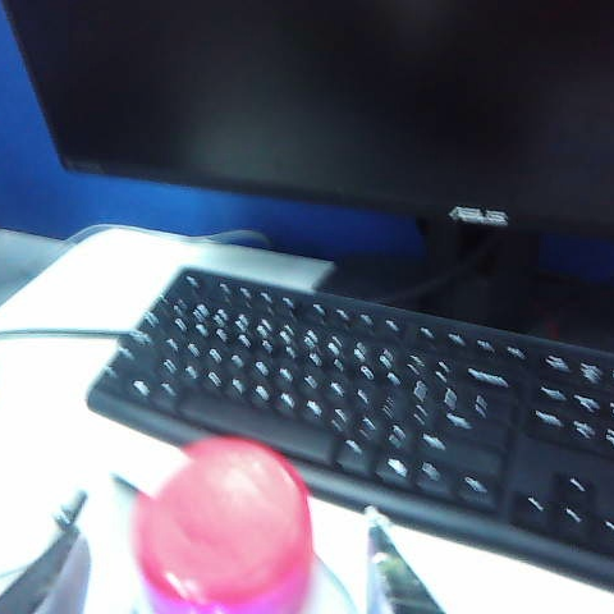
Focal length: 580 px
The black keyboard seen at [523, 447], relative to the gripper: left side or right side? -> right
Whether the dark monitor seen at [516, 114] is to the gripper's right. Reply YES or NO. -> YES
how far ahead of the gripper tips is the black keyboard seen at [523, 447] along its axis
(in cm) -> 19.2 cm
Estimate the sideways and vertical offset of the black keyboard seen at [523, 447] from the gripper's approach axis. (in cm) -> 14.9 cm to the right, 17.1 cm down
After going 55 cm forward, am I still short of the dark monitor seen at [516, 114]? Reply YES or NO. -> NO
